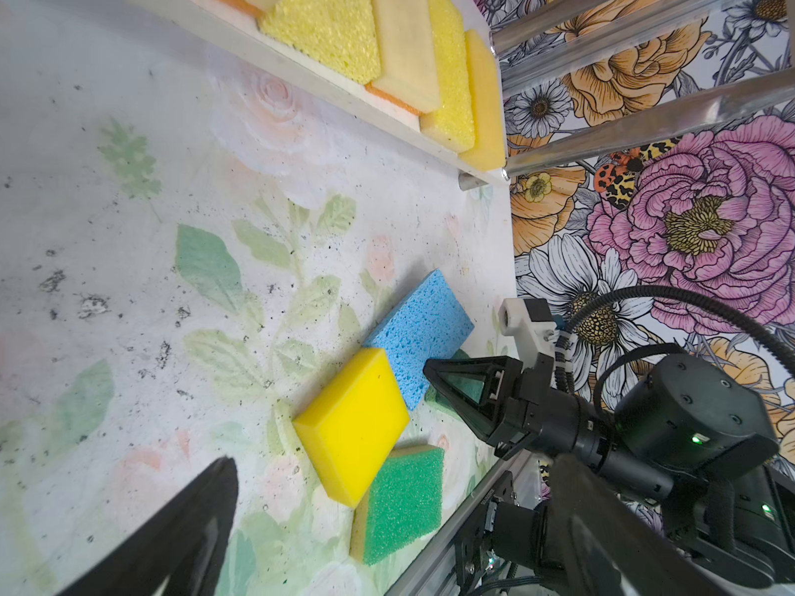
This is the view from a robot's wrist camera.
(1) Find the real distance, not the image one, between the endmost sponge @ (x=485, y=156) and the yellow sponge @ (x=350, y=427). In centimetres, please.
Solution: 27.1cm.
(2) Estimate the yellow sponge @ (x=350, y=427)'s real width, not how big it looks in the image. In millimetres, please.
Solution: 85mm.
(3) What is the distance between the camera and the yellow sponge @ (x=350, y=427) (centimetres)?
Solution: 23.6cm.
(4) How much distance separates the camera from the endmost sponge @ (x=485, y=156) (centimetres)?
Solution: 34.1cm.
